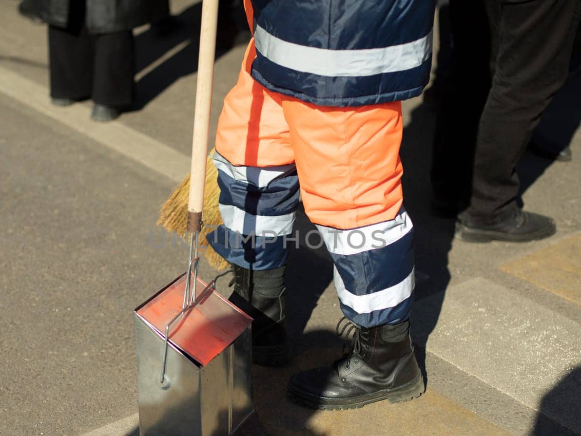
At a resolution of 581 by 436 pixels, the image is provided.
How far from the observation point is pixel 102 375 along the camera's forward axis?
2.71m

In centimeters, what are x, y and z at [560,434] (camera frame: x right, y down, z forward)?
(86, 69, 254)

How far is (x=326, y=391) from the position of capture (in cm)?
257

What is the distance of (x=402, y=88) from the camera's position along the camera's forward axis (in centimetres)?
218

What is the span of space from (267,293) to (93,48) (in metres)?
2.89

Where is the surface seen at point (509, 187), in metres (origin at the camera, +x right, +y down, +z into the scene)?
(0.99, -0.14, 3.63)

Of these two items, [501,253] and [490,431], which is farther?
[501,253]

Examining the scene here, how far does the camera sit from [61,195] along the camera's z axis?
392 centimetres

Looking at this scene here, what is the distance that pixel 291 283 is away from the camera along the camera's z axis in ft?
10.9

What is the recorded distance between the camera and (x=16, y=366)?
2733 mm

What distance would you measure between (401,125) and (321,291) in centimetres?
113

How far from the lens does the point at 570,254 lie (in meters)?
3.59

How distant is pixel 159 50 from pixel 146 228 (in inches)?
115

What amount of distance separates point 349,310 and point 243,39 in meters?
4.36

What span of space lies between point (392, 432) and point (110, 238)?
5.49ft

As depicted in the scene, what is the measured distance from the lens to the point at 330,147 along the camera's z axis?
2193 mm

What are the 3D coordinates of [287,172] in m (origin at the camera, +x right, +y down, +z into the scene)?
(-0.01, -0.15, 2.55)

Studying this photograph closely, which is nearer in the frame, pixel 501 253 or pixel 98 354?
pixel 98 354

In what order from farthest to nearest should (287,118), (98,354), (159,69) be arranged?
(159,69) > (98,354) > (287,118)

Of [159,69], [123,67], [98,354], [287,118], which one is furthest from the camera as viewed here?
[159,69]

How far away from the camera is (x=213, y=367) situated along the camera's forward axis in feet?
7.23

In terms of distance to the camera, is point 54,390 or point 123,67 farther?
point 123,67

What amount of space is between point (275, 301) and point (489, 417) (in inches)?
31.7
